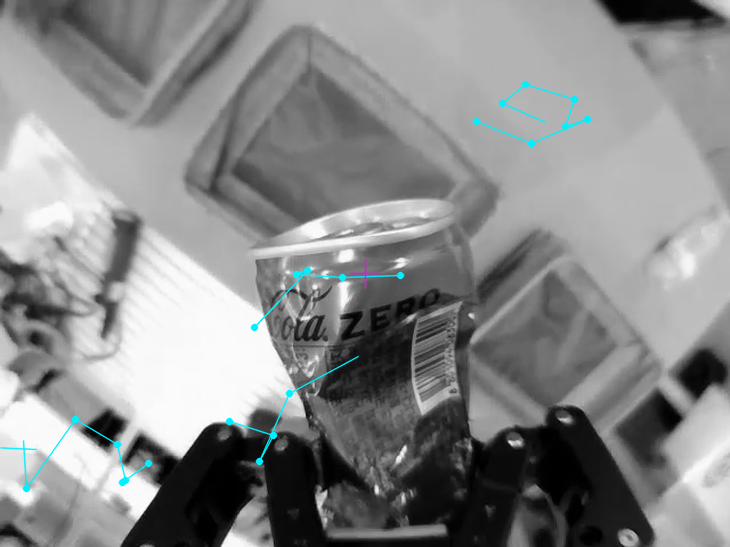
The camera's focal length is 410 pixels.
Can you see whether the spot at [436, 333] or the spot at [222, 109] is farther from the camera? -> The spot at [222, 109].
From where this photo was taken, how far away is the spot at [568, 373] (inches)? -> 22.3 inches.
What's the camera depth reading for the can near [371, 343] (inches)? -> 3.8 inches.
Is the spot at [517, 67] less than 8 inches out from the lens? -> No.
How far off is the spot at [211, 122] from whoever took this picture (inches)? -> 14.5 inches.
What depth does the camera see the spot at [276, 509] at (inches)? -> 3.2 inches.
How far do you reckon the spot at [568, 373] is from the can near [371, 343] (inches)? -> 22.6 inches.
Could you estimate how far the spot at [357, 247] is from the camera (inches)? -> 3.6 inches.
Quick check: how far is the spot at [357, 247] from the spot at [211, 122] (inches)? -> 13.7 inches.
